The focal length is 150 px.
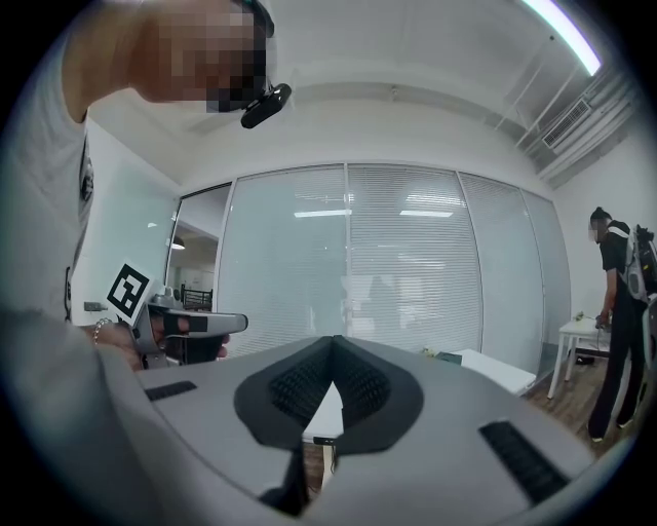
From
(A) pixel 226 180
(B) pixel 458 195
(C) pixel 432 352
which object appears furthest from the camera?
(A) pixel 226 180

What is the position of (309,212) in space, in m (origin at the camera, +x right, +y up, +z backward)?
(-0.163, 0.382, -1.172)

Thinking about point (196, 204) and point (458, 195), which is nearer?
point (458, 195)

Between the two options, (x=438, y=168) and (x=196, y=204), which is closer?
(x=438, y=168)

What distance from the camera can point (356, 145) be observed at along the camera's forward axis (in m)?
1.24

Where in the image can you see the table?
(499, 372)

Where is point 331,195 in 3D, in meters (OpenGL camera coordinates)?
(0.005, 0.522, -1.183)

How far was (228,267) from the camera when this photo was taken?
3.781 feet

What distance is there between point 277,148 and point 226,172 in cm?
61.1

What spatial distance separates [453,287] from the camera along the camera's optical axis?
3.231 ft

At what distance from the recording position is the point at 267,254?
114.0 centimetres

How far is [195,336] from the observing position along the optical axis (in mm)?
136

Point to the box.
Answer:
(449, 359)

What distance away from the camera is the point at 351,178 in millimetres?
1209

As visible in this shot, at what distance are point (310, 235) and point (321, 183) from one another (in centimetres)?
47.0

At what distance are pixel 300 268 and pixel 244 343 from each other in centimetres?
73.9

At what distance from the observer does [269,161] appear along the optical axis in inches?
51.27

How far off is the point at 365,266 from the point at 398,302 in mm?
343

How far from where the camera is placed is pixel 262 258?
1139mm
